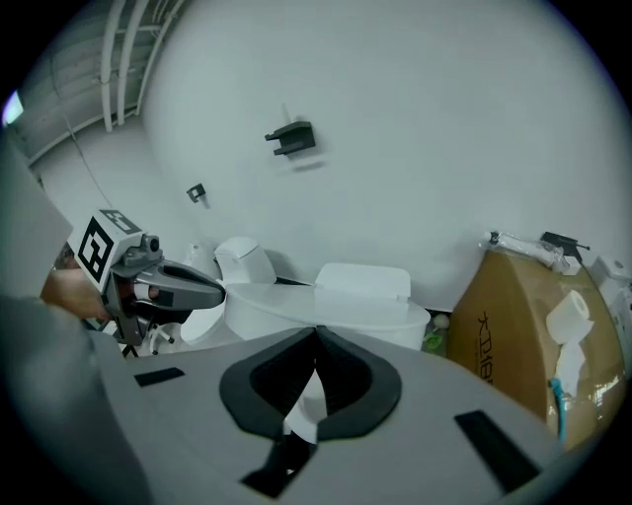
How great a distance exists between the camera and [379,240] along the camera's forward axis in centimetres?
67.5

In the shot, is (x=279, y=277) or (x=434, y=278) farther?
(x=279, y=277)

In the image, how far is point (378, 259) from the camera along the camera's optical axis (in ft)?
2.460

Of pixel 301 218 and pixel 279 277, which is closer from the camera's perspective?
pixel 301 218

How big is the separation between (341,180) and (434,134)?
381mm

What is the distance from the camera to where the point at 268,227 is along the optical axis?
990mm

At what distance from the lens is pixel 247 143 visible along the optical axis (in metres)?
0.633

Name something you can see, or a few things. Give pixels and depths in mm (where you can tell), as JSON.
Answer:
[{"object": "black bracket", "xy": [292, 138], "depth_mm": 534}, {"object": "lid", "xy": [296, 300]}]

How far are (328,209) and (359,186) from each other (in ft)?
0.621

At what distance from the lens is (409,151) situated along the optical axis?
0.398 metres

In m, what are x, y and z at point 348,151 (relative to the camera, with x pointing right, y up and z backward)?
(0.116, 0.390, -0.491)

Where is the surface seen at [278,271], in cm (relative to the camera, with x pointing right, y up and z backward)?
(-34.4, -15.3, -131.7)

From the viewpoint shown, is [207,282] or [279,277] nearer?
[207,282]

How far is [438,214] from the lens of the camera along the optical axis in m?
0.476

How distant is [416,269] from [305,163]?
2.418ft

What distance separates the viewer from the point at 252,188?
824mm

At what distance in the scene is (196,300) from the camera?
139mm

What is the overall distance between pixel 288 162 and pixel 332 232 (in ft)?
1.332
